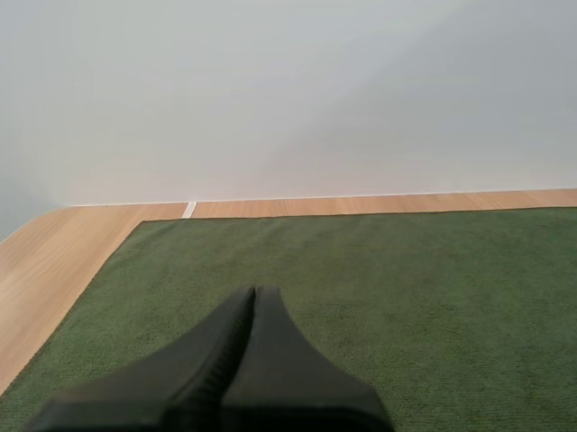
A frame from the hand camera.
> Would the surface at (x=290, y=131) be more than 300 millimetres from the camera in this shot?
yes
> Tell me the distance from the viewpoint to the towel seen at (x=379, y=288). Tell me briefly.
The towel seen at (x=379, y=288) is at a depth of 327 millimetres.
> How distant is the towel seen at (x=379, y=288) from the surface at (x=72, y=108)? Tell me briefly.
distance from the surface at (x=72, y=108) to the towel seen at (x=379, y=288) is roughly 420 millimetres
